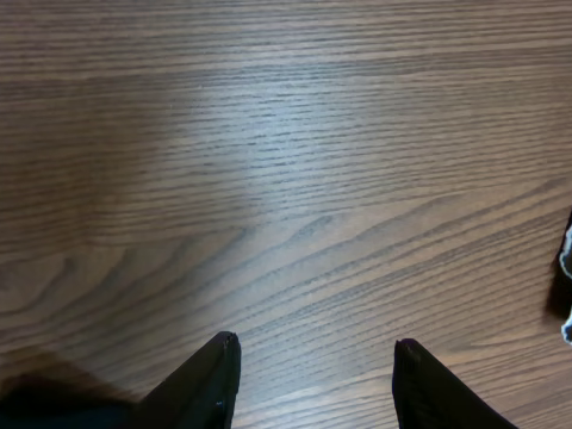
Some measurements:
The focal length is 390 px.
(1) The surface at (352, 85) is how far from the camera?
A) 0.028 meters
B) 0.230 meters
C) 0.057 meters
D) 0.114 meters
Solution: B
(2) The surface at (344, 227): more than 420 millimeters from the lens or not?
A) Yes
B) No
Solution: B
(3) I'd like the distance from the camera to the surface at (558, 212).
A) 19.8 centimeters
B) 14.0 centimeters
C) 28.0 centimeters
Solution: C
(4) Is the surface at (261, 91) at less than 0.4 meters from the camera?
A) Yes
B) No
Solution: A
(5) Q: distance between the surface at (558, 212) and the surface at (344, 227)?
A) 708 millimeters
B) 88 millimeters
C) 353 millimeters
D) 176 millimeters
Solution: D
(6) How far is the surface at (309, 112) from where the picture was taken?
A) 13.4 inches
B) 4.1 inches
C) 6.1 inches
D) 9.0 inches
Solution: D
